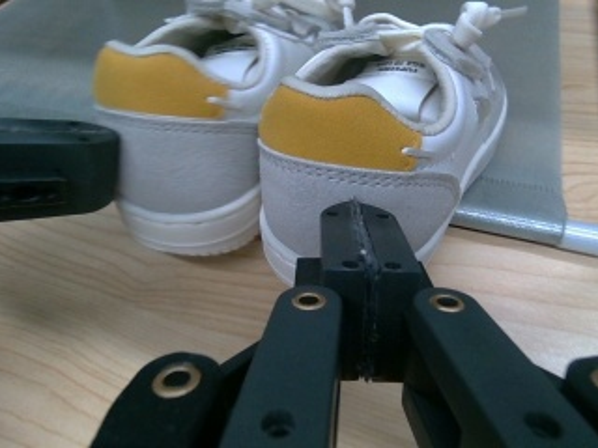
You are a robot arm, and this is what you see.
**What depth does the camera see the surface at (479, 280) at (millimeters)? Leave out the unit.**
153

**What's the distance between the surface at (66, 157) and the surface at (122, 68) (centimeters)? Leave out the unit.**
2.9

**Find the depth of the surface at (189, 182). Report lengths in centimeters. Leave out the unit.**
13.3

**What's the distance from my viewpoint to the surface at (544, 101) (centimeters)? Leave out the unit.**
20.4

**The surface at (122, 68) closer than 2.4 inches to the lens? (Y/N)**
N

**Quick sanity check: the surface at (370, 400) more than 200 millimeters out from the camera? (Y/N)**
N

